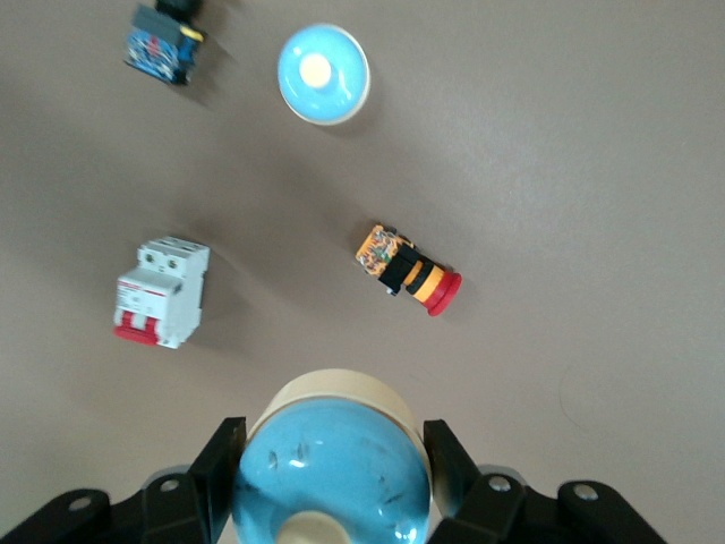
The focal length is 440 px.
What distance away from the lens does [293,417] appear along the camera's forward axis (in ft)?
0.412

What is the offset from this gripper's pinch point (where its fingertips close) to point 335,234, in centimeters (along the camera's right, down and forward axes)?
(-1.2, -9.1, 18.0)

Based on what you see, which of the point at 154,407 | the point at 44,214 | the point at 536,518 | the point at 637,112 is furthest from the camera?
the point at 154,407

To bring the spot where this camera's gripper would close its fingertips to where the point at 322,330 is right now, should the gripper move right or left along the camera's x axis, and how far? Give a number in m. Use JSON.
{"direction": "left", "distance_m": 0.025}

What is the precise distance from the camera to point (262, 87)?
1.042 feet

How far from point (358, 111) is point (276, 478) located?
0.867 feet

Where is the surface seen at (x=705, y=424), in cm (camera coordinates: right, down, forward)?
(28.2, 12.5, 36.0)

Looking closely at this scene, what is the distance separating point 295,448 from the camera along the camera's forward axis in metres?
0.118

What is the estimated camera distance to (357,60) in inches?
11.10

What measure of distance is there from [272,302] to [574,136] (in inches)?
10.30

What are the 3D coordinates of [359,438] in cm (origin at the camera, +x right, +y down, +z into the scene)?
(-0.1, 4.5, 12.0)

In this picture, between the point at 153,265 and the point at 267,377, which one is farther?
the point at 267,377

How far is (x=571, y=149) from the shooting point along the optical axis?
1.015 ft

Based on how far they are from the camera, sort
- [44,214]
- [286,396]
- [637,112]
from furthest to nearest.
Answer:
[44,214] > [637,112] > [286,396]

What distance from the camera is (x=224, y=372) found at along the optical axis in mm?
390

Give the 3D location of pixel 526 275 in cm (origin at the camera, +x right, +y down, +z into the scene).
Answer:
(12.5, 0.2, 33.9)

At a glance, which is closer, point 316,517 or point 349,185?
point 316,517

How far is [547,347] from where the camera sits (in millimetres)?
354

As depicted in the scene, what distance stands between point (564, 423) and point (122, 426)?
16.03 inches

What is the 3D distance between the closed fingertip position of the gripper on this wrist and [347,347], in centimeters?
20.7

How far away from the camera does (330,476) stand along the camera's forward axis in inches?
4.51

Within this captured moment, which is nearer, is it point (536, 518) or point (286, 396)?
point (536, 518)

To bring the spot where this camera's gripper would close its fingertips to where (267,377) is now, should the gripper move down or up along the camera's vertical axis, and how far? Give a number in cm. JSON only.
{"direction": "down", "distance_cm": 3.2}

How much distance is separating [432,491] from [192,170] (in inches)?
11.61

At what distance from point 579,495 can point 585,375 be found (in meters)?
0.291

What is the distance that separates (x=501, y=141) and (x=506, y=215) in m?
0.054

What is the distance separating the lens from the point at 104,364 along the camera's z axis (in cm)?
40.0
